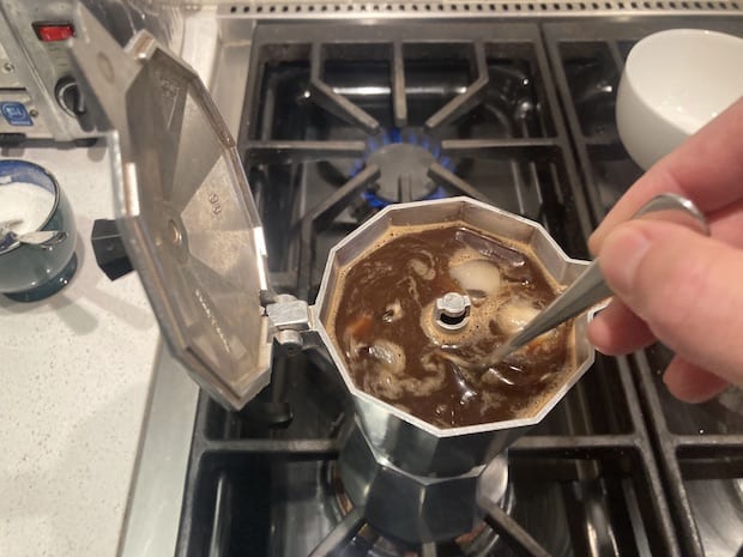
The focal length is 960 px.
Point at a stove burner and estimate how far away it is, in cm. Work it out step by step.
Location: (403, 168)
Edges: (351, 175), (451, 159)
Apparent span = √((451 − 351)² + (175 − 159)²) = 101 px
Real span ≈ 5.9 cm
Distance from the camera = focal length × real span ÷ apparent span = 960 × 5.9 ÷ 101 = 56.1 cm
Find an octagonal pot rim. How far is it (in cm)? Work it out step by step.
Location: (400, 412)
Edges: (324, 271), (568, 388)
Apparent span = √((568 − 324)² + (388 − 271)²) = 271 px
Real span ≈ 10.4 cm
Distance from the camera = focal length × real span ÷ apparent span = 960 × 10.4 ÷ 271 = 36.8 cm
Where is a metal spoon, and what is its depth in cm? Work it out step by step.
Location: (594, 279)
Edges: (484, 368), (693, 203)
Apparent span = √((693 − 484)² + (368 − 203)²) = 266 px
Real span ≈ 10.2 cm
Distance from the camera = focal length × real span ÷ apparent span = 960 × 10.2 ÷ 266 = 36.8 cm
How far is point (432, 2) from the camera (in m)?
0.643
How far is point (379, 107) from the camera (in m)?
0.630
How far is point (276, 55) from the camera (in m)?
0.617
